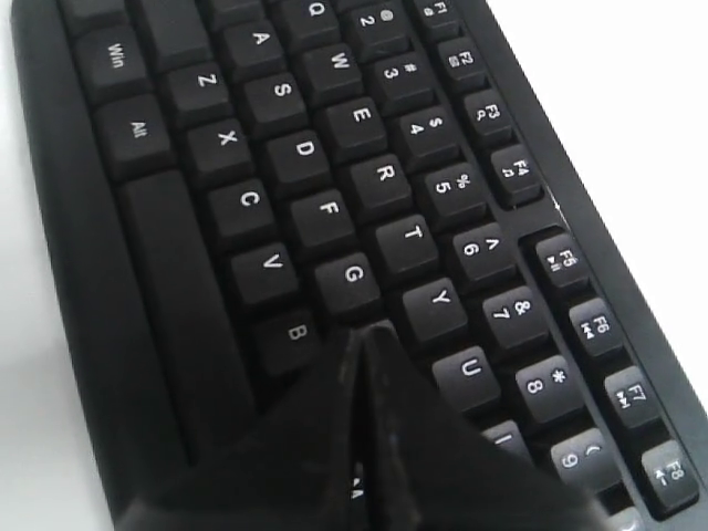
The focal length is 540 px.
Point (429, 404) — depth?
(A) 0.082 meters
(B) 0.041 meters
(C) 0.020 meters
(A) 0.082 meters
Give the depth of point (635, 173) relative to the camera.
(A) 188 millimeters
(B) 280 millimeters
(A) 188 millimeters
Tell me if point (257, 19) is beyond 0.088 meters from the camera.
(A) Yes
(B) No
(A) Yes
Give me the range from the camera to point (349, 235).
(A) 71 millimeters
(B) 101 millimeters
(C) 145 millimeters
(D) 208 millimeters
(C) 145 millimeters
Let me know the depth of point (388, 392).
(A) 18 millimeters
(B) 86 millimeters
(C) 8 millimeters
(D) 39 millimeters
(B) 86 millimeters
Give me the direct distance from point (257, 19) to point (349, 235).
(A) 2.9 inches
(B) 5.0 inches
(A) 2.9 inches
